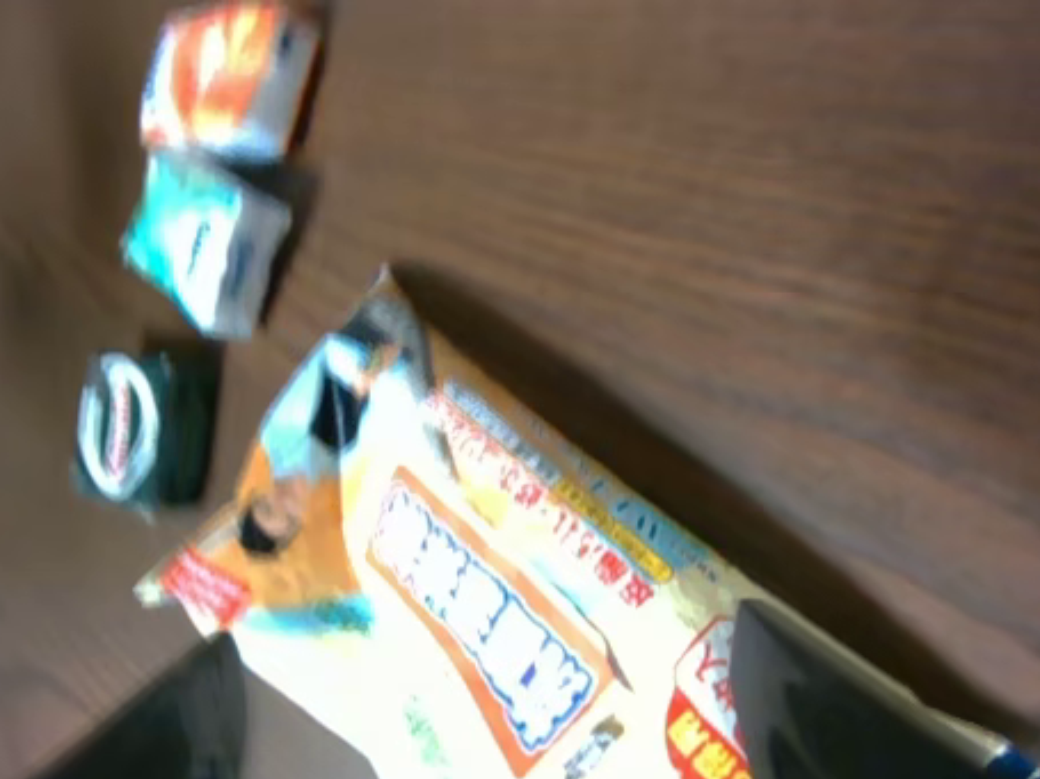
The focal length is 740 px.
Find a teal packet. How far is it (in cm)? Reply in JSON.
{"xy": [209, 227], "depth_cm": 27.8}
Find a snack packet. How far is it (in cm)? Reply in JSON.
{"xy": [238, 46], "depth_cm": 28.5}
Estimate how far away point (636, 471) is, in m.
0.21
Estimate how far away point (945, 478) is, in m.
0.17
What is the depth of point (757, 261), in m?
0.20
